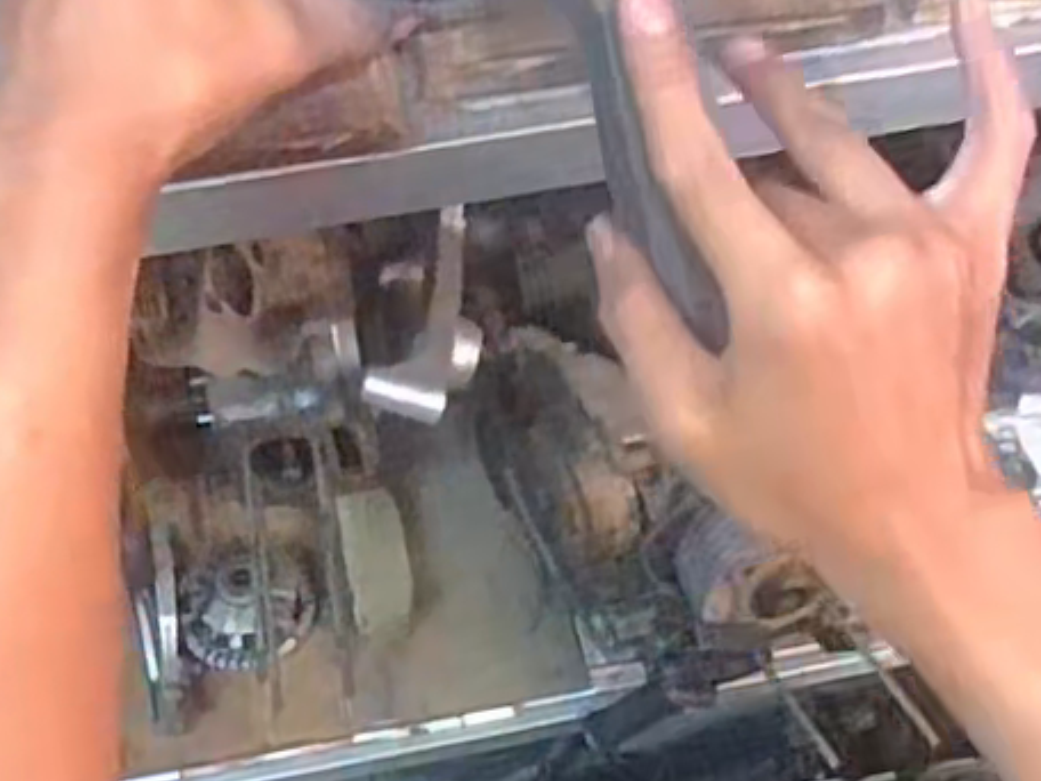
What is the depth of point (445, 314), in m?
0.859
